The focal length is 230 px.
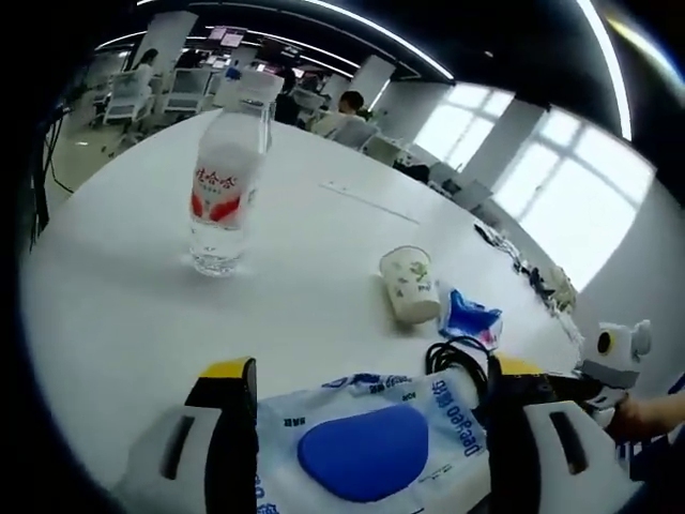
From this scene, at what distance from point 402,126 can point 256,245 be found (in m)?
5.30

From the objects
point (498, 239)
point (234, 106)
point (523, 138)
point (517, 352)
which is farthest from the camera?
point (523, 138)

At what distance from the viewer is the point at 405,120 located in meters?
4.38

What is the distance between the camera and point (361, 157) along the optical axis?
35.80 inches

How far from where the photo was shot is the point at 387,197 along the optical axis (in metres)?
0.63

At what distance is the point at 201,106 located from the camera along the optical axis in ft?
5.62

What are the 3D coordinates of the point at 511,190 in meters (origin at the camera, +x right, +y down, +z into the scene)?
(1.817, -0.924, 2.284)

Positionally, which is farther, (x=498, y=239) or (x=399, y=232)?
(x=498, y=239)

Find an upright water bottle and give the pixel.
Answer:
(224, 194)

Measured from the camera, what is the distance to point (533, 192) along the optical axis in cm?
202.3

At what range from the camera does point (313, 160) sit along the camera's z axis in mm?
578

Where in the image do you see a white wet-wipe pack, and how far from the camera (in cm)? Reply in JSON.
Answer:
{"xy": [368, 451], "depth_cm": 12.4}

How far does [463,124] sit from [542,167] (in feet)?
5.69

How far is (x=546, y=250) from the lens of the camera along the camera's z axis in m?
1.86

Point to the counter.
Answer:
(117, 311)

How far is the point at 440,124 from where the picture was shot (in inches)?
138.46

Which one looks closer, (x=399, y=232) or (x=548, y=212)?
(x=399, y=232)

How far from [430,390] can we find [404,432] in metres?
0.06

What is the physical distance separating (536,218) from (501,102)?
2.10 m

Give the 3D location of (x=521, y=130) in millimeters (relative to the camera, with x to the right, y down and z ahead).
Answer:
(2117, -1812, 2102)
